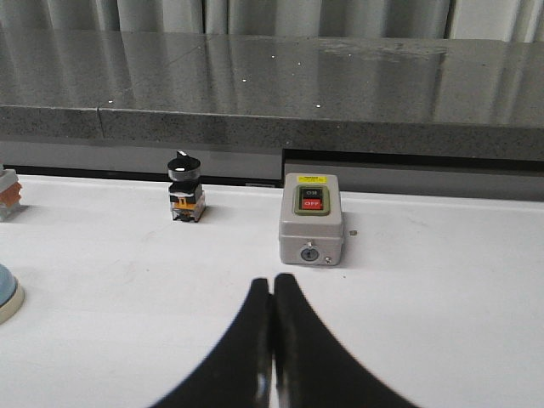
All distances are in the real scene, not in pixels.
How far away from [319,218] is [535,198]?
0.997 feet

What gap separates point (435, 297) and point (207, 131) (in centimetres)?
30.2

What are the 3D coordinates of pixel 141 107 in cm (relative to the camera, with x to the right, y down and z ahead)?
(-15.4, -10.4, 50.5)

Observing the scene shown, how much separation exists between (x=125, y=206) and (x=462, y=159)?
40.1cm

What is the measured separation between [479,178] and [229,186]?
0.302 m

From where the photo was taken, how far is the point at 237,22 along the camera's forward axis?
1027 millimetres

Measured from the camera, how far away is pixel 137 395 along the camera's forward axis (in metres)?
0.279

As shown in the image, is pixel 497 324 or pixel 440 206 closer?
pixel 497 324

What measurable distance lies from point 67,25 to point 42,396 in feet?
3.510

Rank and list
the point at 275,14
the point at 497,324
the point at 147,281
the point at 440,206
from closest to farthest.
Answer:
1. the point at 497,324
2. the point at 147,281
3. the point at 440,206
4. the point at 275,14

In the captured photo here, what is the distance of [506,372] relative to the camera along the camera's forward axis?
0.965 feet

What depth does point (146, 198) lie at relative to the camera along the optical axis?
506mm

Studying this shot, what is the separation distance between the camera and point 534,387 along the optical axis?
0.932 ft

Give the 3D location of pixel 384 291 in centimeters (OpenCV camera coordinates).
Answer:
(10.0, 8.5, 36.5)

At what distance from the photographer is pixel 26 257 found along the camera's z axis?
40.7 cm

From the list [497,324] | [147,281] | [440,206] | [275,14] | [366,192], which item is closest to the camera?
[497,324]

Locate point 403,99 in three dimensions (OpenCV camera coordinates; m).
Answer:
(0.173, -0.123, 0.544)

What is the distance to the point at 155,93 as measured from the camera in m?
0.563

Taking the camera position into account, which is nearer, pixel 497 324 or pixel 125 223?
pixel 497 324

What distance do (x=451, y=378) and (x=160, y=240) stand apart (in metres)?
0.287

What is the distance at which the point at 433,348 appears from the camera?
0.312 metres

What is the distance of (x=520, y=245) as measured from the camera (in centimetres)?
42.6

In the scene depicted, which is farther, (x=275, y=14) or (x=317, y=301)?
(x=275, y=14)
